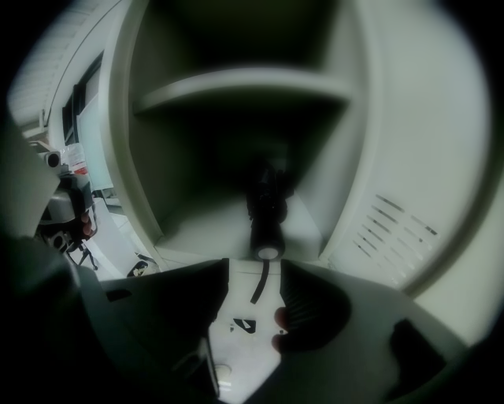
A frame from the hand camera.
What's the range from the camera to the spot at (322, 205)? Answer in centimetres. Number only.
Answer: 18.0
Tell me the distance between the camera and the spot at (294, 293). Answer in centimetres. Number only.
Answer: 6.7
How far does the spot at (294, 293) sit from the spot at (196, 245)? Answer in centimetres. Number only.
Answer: 14.0
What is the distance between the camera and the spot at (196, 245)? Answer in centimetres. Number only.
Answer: 15.5
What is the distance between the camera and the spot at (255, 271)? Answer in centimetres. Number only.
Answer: 14.7
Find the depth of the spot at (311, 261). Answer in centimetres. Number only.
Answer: 13.6
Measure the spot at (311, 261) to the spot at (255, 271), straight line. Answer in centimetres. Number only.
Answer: 7.5
